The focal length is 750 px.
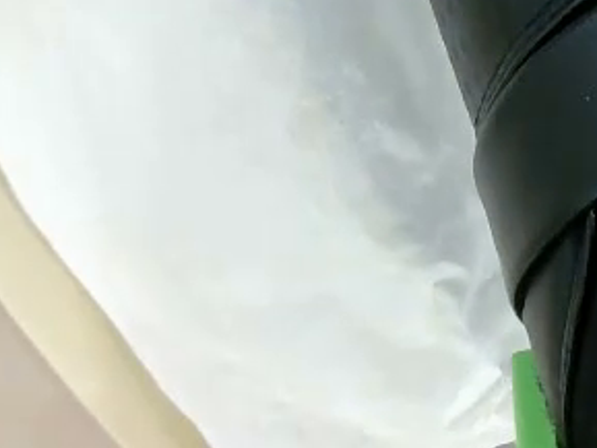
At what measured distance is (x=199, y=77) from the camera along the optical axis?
0.790 ft

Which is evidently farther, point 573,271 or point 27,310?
point 27,310

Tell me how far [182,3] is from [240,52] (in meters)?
0.024

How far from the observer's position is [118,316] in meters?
0.358

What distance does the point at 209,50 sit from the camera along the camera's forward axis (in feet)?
0.763

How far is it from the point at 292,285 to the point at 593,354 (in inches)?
7.37

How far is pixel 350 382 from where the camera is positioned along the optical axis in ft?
0.934

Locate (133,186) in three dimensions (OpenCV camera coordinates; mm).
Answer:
(-69, -15, 305)

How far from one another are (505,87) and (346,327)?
173mm

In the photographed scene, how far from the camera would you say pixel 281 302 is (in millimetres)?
282

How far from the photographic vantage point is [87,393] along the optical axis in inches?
14.56

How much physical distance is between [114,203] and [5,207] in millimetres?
74

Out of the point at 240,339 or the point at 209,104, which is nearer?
the point at 209,104

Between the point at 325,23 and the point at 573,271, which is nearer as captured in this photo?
the point at 573,271

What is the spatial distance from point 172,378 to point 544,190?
288 mm

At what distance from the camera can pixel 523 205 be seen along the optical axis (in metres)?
0.096

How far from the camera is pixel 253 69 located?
0.232 metres

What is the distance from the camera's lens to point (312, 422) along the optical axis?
0.320m

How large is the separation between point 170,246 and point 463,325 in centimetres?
13.0

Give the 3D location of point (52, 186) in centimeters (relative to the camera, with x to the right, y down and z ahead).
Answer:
(-11.5, -1.6, 33.7)

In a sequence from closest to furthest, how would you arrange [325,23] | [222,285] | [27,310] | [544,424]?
1. [544,424]
2. [325,23]
3. [222,285]
4. [27,310]

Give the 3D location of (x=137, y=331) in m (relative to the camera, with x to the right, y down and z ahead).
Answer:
(-0.078, 0.051, 0.353)

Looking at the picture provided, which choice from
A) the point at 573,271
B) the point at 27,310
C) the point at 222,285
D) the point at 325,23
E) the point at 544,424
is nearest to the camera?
the point at 573,271
